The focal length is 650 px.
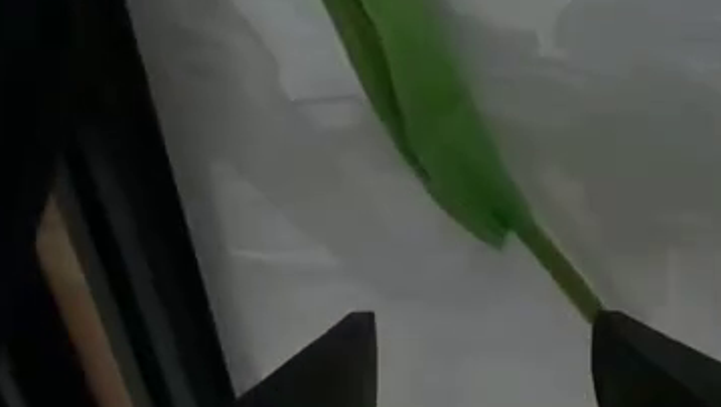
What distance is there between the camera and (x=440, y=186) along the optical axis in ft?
0.42

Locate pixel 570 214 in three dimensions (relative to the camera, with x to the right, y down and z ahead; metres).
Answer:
(0.043, 0.002, 0.129)

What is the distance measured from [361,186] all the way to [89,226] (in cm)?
6.3

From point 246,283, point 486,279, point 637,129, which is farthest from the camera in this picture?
point 246,283

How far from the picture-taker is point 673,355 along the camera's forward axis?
0.258 ft

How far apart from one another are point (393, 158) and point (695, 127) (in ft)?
0.19

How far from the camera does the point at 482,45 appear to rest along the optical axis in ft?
0.40

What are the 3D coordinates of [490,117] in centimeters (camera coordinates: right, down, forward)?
(2.6, -1.7, 12.6)

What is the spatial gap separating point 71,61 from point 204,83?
26mm

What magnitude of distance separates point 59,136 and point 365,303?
7.2 centimetres

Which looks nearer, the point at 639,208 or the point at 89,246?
the point at 639,208

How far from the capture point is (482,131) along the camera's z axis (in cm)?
12.6

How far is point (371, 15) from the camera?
4.71 inches

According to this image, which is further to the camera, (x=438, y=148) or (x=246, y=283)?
(x=246, y=283)

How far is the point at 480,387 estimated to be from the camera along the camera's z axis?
0.502 feet

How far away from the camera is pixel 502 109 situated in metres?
0.12

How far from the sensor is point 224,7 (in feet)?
0.44
